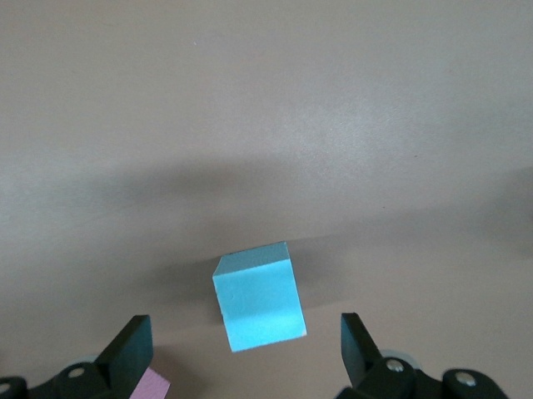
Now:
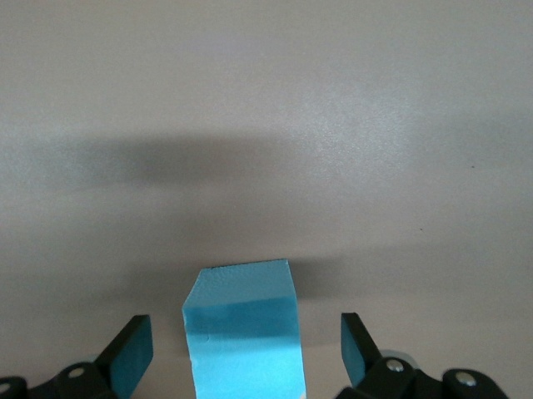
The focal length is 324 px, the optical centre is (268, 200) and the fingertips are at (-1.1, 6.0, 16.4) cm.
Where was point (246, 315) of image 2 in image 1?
[258, 277]
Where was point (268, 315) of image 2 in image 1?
[273, 275]
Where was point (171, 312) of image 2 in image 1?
[202, 291]
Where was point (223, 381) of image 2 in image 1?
[246, 326]
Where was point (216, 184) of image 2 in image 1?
[226, 190]
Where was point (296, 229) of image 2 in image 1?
[289, 217]
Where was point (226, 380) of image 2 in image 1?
[248, 326]
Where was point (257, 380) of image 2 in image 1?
[270, 324]
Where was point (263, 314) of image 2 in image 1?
[269, 275]
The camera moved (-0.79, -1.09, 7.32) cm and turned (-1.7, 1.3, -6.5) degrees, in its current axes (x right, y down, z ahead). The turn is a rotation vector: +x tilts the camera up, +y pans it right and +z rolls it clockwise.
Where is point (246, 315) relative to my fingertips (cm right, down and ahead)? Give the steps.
In image 1: (258, 277)
Lens distortion: small
Corrected for the turn = (258, 277) rotated by (1.7, -1.3, 6.5) degrees = (243, 265)
Disparity in y = 265 − 315 = -50 px
Pixels from centre = 265 − 200 = 65 px
Depth = (focal length × move down − pixels from centre × move ahead) / disparity = (324 × (-1.09) − 65 × 7.32) / (-50) = (-353.16 − 475.8) / (-50) = -828.96 / (-50) = 16.6 cm
Right of the camera = (x − centre x) × depth / focal length = (246 − 268) × 16.6 / 324 = -1.1 cm
Down from the camera = (y − centre y) × depth / focal length = (315 − 200) × 16.6 / 324 = 5.9 cm
Offset = (right, down, depth) − fingertips = (-1.1, 5.9, 16.6) − (-1.1, 6.0, 16.4) = (0.0, -0.1, 0.2) cm
Would the fingertips close on that exact spot? yes
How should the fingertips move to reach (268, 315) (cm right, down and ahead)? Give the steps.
In image 1: (273, 275)
Lens distortion: small
Corrected for the turn = (273, 275) rotated by (1.7, -1.3, 6.5) degrees = (258, 265)
Disparity in y = 265 − 315 = -50 px
Pixels from centre = 265 − 200 = 65 px
Depth = (focal length × move down − pixels from centre × move ahead) / disparity = (324 × (-1.09) − 65 × 7.32) / (-50) = (-353.16 − 475.8) / (-50) = -828.96 / (-50) = 16.6 cm
Right of the camera = (x − centre x) × depth / focal length = (268 − 268) × 16.6 / 324 = 0.0 cm
Down from the camera = (y − centre y) × depth / focal length = (315 − 200) × 16.6 / 324 = 5.9 cm
Offset = (right, down, depth) − fingertips = (0.0, 5.9, 16.6) − (-1.1, 6.0, 16.4) = (1.1, -0.1, 0.2) cm
Would the fingertips close on that exact spot? yes
